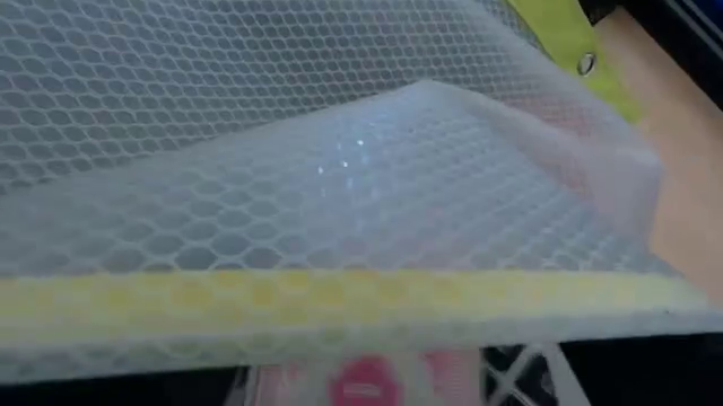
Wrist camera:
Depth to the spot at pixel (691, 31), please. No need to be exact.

244 millimeters

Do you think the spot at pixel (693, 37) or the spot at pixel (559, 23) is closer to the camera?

The spot at pixel (559, 23)

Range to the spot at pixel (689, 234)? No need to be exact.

216 millimeters

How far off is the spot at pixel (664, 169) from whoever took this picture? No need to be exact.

228 millimeters

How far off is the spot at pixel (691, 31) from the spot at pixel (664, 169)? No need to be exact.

100 millimeters

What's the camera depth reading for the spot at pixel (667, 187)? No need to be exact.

224 millimeters

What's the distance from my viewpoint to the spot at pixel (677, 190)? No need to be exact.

225 millimeters

